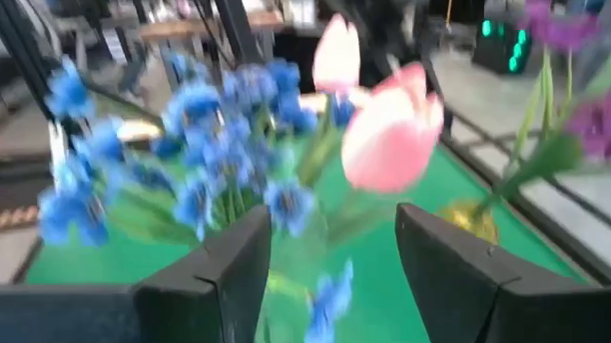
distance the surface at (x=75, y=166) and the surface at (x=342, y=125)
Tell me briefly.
The distance is about 6in.

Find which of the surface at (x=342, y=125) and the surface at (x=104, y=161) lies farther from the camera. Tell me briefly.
The surface at (x=342, y=125) is further away.

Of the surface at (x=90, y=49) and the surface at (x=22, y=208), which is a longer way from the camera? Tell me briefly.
Farther: the surface at (x=90, y=49)

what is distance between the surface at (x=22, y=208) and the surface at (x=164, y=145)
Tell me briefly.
21in

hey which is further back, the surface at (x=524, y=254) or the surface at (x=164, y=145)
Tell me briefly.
I think the surface at (x=524, y=254).

